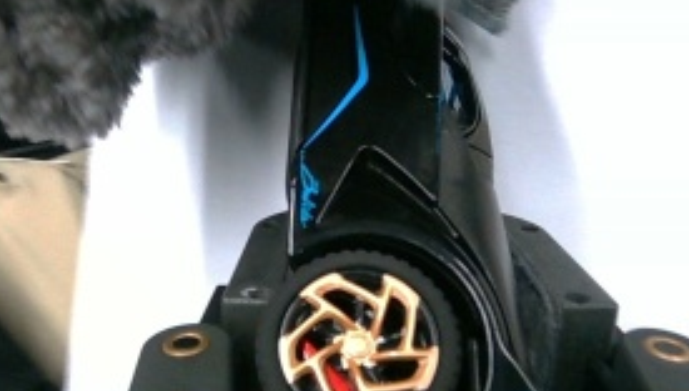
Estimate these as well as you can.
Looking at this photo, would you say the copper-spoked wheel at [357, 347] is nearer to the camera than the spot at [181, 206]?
Yes
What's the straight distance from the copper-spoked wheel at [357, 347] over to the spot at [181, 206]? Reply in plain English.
I get 92 millimetres.
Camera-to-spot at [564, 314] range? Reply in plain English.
Its depth is about 72 millimetres.
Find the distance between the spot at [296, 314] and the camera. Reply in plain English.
Approximately 71 millimetres.
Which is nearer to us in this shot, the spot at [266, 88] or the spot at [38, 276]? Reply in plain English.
The spot at [266, 88] is closer.
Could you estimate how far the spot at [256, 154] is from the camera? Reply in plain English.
Looks like 154 millimetres.
